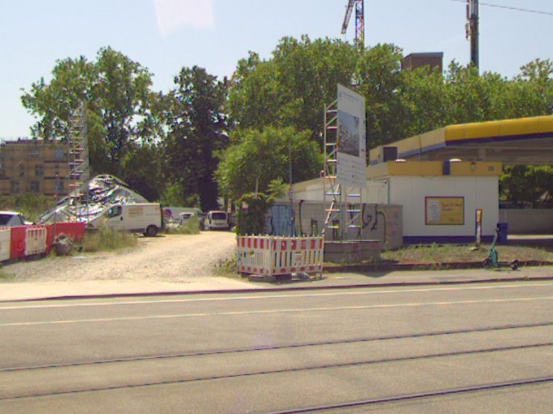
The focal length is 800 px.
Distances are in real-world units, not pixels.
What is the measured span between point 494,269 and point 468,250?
13.5 ft

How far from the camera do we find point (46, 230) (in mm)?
29595

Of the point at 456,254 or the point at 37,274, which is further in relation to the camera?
the point at 456,254

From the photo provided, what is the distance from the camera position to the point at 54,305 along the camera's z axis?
45.2 ft

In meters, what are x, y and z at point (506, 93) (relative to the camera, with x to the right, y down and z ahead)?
(21.60, -10.32, 76.59)

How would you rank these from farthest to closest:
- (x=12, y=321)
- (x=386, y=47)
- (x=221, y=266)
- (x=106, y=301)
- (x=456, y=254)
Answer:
(x=386, y=47) → (x=456, y=254) → (x=221, y=266) → (x=106, y=301) → (x=12, y=321)

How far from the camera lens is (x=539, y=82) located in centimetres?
7966

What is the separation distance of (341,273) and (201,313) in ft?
30.0

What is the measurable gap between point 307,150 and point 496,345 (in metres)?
57.4

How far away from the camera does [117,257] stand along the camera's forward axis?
2513 cm

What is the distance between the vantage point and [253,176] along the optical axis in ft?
211

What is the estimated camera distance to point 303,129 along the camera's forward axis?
65724 mm

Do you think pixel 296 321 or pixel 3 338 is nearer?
pixel 3 338

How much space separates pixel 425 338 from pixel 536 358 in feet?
5.89

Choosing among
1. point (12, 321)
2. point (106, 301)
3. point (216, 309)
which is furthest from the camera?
point (106, 301)

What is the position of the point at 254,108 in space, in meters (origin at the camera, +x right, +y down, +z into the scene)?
(-2.14, -9.07, 76.23)

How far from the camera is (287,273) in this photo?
20.8 meters

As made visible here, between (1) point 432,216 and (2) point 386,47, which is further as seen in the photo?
(2) point 386,47

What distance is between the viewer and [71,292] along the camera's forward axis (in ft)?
55.7

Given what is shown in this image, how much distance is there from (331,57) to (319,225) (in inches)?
2072

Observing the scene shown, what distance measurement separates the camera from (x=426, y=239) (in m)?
31.7

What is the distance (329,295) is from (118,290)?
492cm

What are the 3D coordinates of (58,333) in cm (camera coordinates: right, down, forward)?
(-283, 158, 1028)
